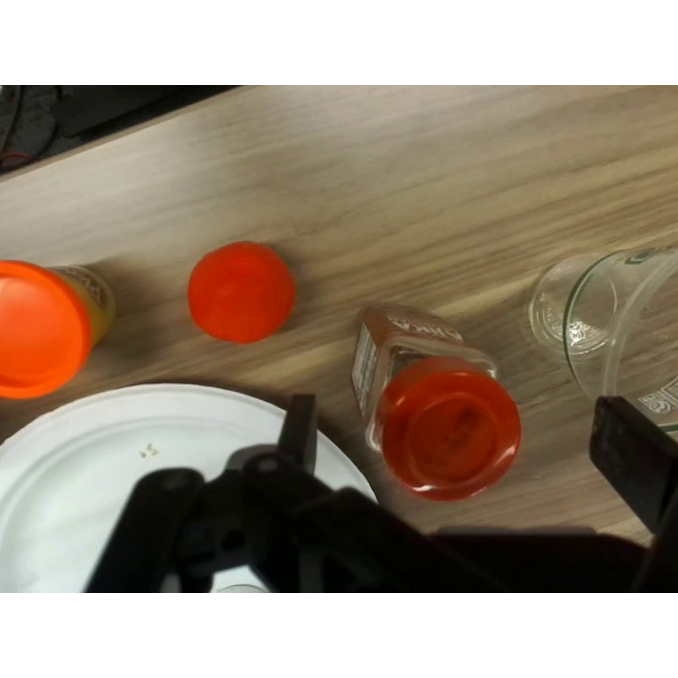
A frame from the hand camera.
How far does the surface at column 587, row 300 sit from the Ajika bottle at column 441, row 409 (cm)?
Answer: 8
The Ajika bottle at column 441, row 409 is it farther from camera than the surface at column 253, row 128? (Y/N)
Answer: N.
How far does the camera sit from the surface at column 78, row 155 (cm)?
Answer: 23
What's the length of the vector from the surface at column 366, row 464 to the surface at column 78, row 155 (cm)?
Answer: 20
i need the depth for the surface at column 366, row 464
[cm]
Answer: 27
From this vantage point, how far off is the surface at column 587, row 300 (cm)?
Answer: 19
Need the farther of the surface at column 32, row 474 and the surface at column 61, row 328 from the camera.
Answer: surface at column 32, row 474
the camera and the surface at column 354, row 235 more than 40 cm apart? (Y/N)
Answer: N.
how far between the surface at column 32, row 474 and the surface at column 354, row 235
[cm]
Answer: 19
